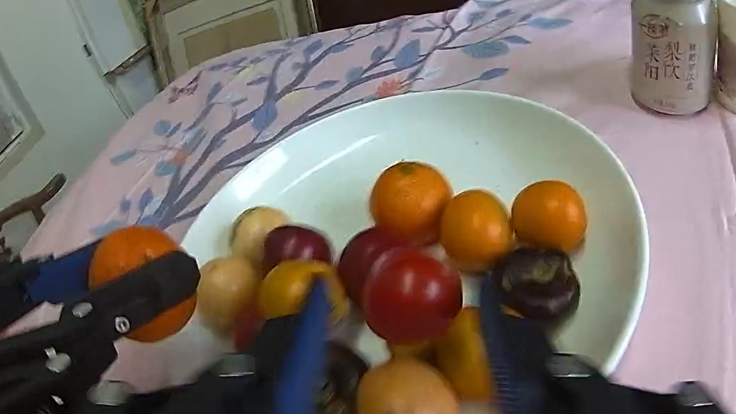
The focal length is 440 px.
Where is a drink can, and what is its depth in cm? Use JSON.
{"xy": [673, 7], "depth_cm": 22.4}
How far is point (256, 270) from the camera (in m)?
0.219
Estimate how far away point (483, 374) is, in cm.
14.4
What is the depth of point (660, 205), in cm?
21.8
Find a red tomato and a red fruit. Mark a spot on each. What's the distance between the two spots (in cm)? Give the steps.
Red tomato: at (410, 293), depth ≈ 12.3 cm
Red fruit: at (289, 242), depth ≈ 21.2 cm
Difference across the image ≈ 6.0 cm
Depth difference = 21.2 − 12.3 = 8.9 cm
Distance = √(difference across the image² + depth difference²) = √(6.0² + 8.9²) = 10.7 cm
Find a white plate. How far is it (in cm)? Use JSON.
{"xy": [501, 143], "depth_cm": 27.3}
